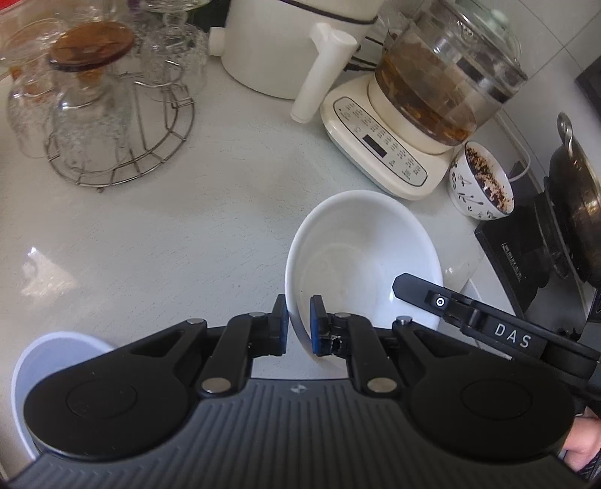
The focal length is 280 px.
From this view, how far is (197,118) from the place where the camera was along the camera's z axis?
270 mm

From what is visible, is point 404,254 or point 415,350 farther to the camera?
point 404,254

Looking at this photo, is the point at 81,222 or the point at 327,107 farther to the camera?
the point at 327,107

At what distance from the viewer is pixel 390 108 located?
0.999 ft

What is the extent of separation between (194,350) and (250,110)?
0.286 meters

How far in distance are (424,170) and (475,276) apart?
0.168 m

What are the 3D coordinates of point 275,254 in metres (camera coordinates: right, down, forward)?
(-0.022, 0.016, 0.246)

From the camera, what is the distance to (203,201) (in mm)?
240

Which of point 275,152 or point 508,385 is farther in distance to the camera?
point 275,152

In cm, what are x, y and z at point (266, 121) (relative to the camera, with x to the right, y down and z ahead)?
(-3.8, -13.1, 30.1)

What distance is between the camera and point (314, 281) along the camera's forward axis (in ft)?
0.635

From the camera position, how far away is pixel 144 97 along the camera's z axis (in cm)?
24.9

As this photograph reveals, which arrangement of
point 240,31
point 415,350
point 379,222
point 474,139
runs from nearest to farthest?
point 415,350
point 379,222
point 240,31
point 474,139

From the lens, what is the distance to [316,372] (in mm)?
218

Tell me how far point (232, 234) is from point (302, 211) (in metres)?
0.074

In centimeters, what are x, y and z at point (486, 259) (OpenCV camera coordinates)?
(28.7, 3.5, 36.3)

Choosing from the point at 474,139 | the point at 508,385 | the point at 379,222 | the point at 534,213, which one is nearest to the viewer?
the point at 508,385

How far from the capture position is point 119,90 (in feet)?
0.481

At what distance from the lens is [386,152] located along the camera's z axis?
29.8cm

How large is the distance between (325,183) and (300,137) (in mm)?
65

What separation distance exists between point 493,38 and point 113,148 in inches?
16.01

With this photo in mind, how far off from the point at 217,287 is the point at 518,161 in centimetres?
79.6

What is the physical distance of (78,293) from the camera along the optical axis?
0.171 meters
